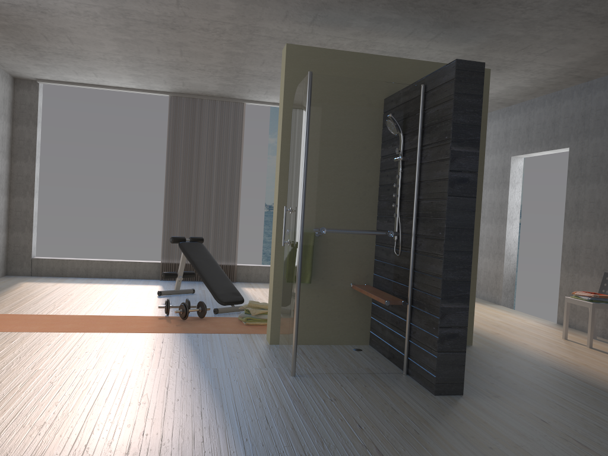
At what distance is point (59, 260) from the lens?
7.56 meters

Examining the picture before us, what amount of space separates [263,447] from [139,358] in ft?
5.43

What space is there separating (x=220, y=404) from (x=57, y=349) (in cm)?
164

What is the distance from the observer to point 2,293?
605 cm

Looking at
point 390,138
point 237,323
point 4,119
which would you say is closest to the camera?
point 390,138

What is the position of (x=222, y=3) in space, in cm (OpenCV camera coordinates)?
(-66, -181, 423)

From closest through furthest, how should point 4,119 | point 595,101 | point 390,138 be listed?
point 390,138, point 595,101, point 4,119

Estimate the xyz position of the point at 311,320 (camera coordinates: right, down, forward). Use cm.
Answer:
(5, 63, 361)

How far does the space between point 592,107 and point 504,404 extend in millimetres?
3965

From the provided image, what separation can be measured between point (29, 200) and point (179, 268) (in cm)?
267

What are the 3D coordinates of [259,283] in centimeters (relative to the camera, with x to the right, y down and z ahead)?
(-68, 85, 811)

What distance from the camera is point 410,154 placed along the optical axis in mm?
3717

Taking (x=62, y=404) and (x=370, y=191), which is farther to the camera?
(x=370, y=191)

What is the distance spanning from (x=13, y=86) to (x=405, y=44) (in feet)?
18.1

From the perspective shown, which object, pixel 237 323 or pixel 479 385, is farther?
pixel 237 323

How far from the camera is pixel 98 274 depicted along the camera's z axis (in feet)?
25.2

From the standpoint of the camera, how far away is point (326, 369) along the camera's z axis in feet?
12.0

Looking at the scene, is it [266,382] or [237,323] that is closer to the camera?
[266,382]

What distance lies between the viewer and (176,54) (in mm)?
5751

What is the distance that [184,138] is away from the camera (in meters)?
7.78

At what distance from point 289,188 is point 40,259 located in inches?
201

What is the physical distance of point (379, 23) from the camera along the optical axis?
14.7 feet

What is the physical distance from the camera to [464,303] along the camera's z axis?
11.1 feet
